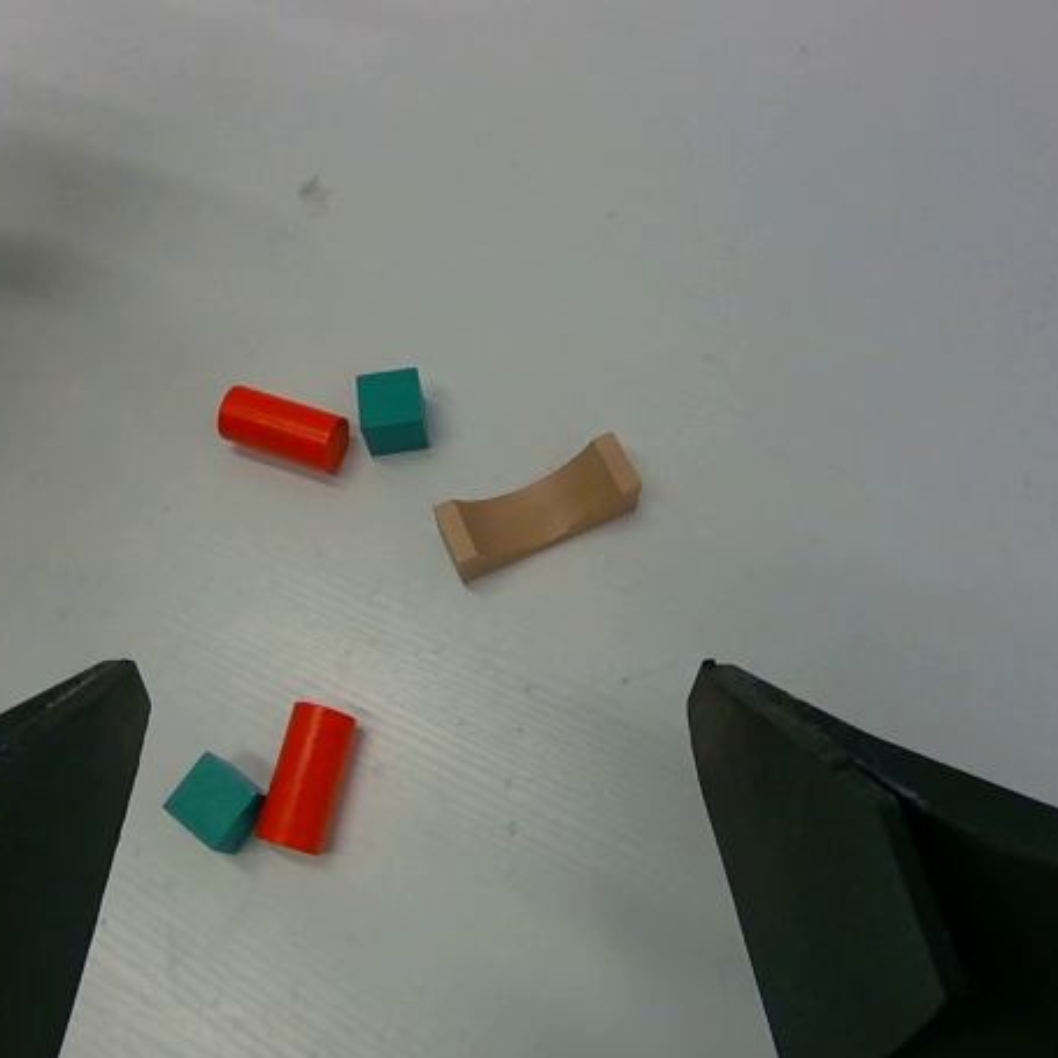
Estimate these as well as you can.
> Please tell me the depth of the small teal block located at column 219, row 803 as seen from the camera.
Approx. 31.5 cm
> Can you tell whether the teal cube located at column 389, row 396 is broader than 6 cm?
No
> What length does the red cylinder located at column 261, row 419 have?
Approx. 5.2 cm
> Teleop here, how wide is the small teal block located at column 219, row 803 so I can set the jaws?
Approx. 3.0 cm
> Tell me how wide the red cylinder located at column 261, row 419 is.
Approx. 2.2 cm
